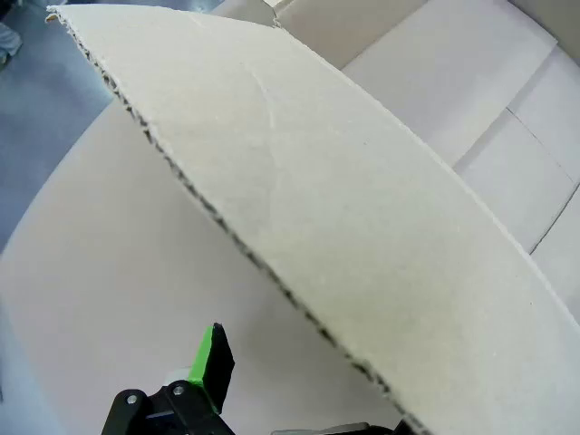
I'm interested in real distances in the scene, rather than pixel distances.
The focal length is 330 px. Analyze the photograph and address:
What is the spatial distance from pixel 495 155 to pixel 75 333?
17.14 inches

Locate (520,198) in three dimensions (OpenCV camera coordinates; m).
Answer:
(0.186, -0.018, 0.215)

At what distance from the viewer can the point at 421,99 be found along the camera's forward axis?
0.24m

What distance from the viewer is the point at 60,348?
0.951 feet

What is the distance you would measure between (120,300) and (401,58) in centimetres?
33.7

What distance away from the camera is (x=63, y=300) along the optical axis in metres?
0.29

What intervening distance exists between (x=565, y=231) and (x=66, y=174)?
19.75 inches

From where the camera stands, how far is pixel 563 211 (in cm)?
20.3

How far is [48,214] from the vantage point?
315mm

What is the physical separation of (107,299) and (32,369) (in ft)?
0.64

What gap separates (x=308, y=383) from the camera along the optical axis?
233 mm

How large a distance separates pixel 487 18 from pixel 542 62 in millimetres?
70

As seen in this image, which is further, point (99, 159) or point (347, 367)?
point (99, 159)

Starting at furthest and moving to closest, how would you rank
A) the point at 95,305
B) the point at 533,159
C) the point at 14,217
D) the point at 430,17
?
the point at 14,217 → the point at 95,305 → the point at 430,17 → the point at 533,159

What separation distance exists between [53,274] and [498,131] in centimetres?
46.8

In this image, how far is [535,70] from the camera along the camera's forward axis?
0.22m

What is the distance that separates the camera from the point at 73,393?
0.28 m

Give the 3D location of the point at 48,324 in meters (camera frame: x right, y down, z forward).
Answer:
(-0.280, 0.121, 0.297)

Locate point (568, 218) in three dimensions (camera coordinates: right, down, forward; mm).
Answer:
(235, -2, 201)

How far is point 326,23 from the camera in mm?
199

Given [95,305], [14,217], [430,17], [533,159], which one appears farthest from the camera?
[14,217]

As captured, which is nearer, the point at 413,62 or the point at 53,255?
the point at 413,62

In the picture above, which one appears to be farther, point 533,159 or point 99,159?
point 99,159
